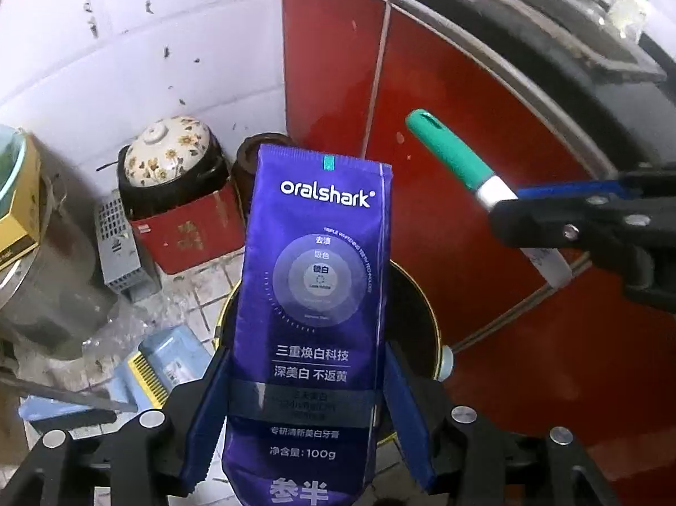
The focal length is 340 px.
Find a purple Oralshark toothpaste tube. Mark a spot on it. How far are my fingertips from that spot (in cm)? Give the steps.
Where the fingertips would meet: pixel (302, 354), depth ≈ 13.1 cm
Purple Oralshark toothpaste tube: pixel (311, 305), depth ≈ 11.1 cm
Forward = object depth − fingertip depth = 11.1 − 13.1 = -2.0 cm
Right of the fingertips ≈ 0.3 cm
Down from the fingertips ≈ -2.2 cm
Total distance = √(forward² + right² + down²) = √((-2.0)² + 0.3² + (-2.2)²) = 3.0 cm
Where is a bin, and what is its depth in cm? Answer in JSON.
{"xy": [418, 305], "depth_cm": 38.2}
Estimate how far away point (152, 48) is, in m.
0.614
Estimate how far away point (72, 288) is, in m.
0.703
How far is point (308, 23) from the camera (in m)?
0.582
